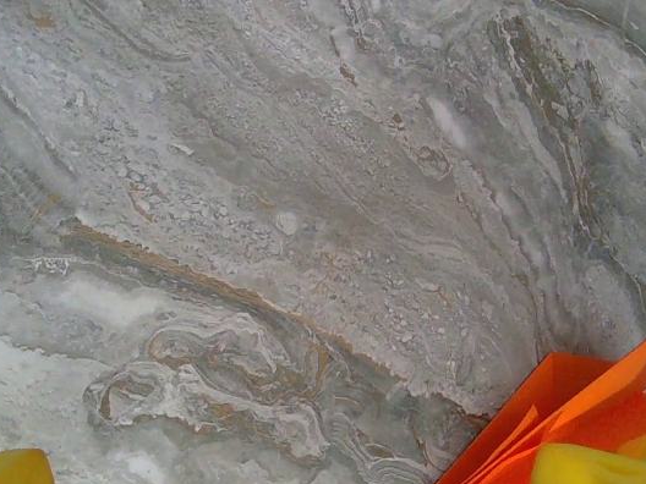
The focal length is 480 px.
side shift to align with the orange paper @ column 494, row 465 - 10.4 cm to the right.
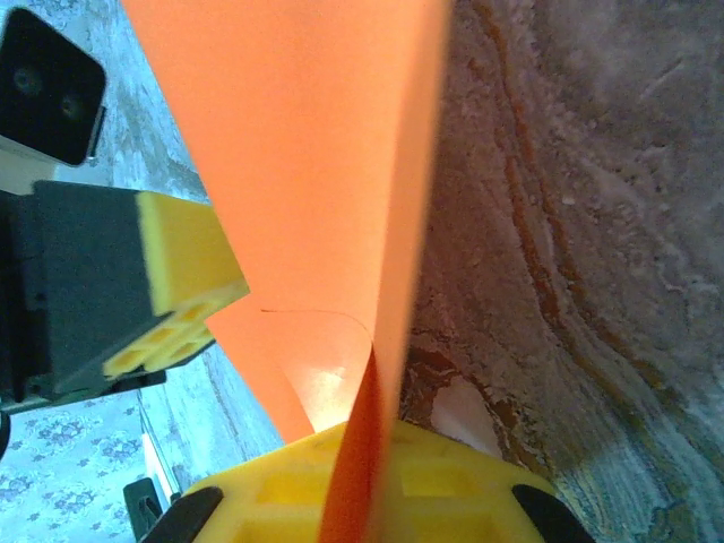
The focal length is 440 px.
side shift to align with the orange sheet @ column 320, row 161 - 1.2 cm to the left.
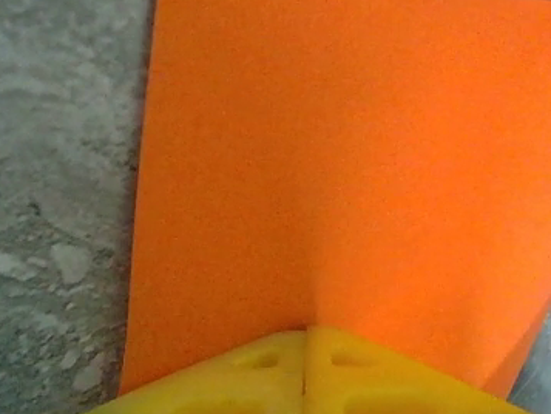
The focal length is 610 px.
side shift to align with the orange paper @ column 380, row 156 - 1.1 cm to the right.
